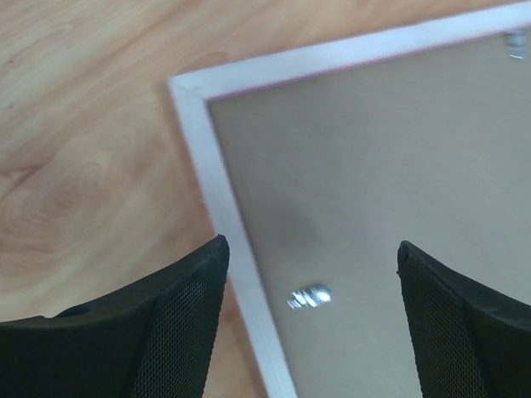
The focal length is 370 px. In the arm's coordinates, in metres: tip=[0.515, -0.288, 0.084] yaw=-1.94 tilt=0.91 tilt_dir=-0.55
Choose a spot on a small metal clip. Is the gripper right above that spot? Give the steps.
Small metal clip: at (515, 36)
Where the gripper would land: (289, 232)
Offset right in the picture ≈ 0.141 m
Offset up in the picture ≈ 0.125 m
Picture right, in the arm's axes = (cos(yaw), sin(yaw)) = (cos(-1.94), sin(-1.94)) = (-0.361, -0.933)
Picture up, in the arm's axes = (-sin(yaw), cos(yaw)) = (0.933, -0.361)
Move = offset right * picture right + offset up * picture up = 0.141 * (-0.361, -0.933) + 0.125 * (0.933, -0.361) = (0.066, -0.177) m
Goal = tip + move = (0.515, -0.288) + (0.066, -0.177) = (0.581, -0.465) m
Length of the move = sqrt(0.066^2 + (-0.177)^2) = 0.189 m
Lined up (within 0.02 m)? 0.189 >= 0.02, so no
